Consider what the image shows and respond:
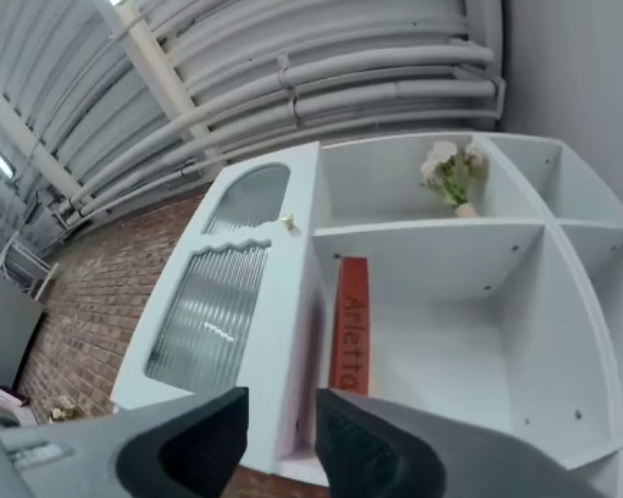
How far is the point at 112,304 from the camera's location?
93.2 cm

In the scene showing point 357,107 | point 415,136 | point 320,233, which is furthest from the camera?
point 357,107

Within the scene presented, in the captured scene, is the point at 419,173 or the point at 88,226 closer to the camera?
the point at 419,173

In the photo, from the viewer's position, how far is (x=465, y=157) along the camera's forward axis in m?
0.466

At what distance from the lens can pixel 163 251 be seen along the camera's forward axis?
1111 mm

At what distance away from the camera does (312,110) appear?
1081 millimetres

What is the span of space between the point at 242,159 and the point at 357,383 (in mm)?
1502

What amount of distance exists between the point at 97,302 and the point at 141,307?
1.912 ft

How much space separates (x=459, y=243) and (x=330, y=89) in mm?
1325

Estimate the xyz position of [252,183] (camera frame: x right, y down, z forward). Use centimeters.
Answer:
(-15.1, -17.5, 55.3)

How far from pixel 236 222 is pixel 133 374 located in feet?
1.171

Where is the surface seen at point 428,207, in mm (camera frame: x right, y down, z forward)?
(378, -137, 681)

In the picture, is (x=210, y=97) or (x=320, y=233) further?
(x=210, y=97)

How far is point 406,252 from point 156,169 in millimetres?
1798

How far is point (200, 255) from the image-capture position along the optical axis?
16.25 inches

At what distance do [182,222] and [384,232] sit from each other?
1.324m

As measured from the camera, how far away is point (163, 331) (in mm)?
303

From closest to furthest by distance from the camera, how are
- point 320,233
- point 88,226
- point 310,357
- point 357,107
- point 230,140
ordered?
1. point 310,357
2. point 320,233
3. point 357,107
4. point 230,140
5. point 88,226

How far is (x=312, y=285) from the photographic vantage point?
343 mm

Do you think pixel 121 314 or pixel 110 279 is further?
pixel 110 279

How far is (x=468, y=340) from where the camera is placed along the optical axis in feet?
1.357

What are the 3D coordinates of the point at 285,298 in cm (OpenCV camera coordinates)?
(-3.4, 6.5, 28.0)

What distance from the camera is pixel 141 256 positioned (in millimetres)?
1153
